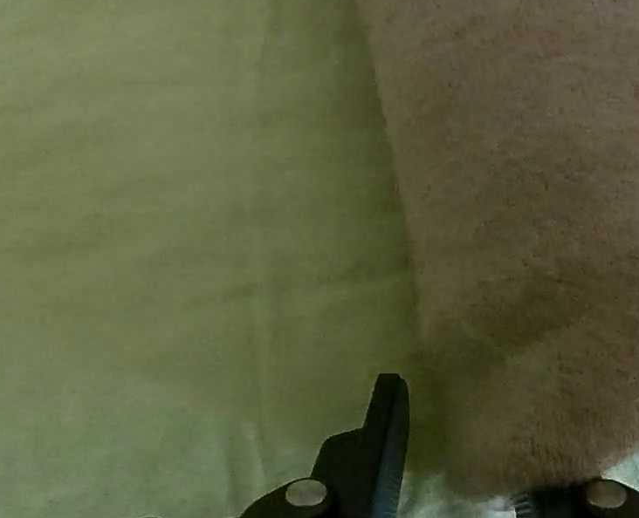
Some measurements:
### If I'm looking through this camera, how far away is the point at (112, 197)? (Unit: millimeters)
156 millimeters

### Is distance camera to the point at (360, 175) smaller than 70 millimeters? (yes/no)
no

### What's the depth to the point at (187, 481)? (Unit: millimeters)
126 millimeters

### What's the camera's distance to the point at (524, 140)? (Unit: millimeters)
102 millimeters

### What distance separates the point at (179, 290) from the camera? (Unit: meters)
0.146 meters

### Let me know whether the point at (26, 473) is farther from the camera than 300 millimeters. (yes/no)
no

